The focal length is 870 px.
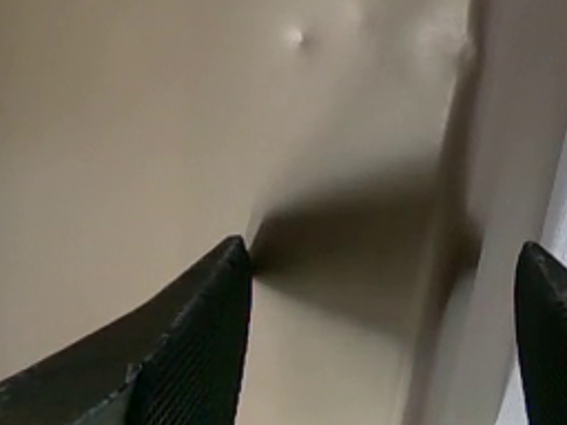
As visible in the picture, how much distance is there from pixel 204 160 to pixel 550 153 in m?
0.07

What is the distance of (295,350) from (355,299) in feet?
0.06

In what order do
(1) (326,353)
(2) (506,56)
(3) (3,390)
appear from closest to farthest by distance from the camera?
(3) (3,390)
(2) (506,56)
(1) (326,353)

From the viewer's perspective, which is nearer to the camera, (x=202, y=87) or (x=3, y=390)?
(x=3, y=390)

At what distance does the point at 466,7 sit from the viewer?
0.377 ft

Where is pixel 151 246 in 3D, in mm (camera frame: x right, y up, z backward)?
(-23, -6, -162)

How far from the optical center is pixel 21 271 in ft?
0.60

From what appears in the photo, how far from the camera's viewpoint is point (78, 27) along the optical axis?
0.15 m

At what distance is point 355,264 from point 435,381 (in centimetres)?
2.5

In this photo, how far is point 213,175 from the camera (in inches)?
5.84

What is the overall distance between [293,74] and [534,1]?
0.04 metres

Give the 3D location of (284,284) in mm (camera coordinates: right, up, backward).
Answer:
(1, -12, -147)

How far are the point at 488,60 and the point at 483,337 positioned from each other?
66 mm

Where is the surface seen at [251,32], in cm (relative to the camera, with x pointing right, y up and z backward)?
(-0.5, 2.8, -13.5)

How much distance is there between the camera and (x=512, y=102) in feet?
0.44

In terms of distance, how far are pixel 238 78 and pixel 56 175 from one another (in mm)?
49

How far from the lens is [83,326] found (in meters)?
0.18

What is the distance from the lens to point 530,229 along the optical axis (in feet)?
0.58

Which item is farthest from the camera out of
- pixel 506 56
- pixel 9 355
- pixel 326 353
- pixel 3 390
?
pixel 9 355

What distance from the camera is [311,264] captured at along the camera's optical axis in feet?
0.47

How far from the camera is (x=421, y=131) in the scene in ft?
0.41

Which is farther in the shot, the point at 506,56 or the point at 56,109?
the point at 56,109

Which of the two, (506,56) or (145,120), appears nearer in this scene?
(506,56)
